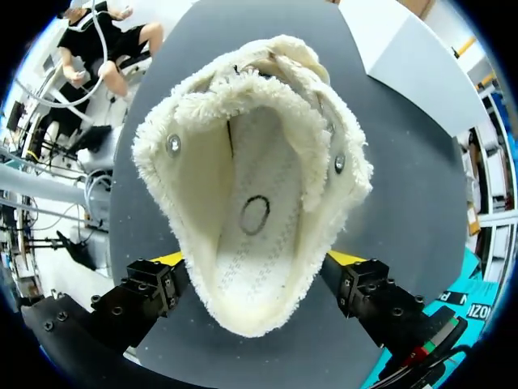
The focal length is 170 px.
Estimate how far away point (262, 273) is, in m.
0.129
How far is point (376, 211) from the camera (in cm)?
15.3
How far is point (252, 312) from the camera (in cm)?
10.7
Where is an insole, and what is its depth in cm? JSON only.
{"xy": [254, 259], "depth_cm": 13.1}
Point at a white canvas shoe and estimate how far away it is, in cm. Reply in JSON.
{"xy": [252, 164], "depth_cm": 14.6}
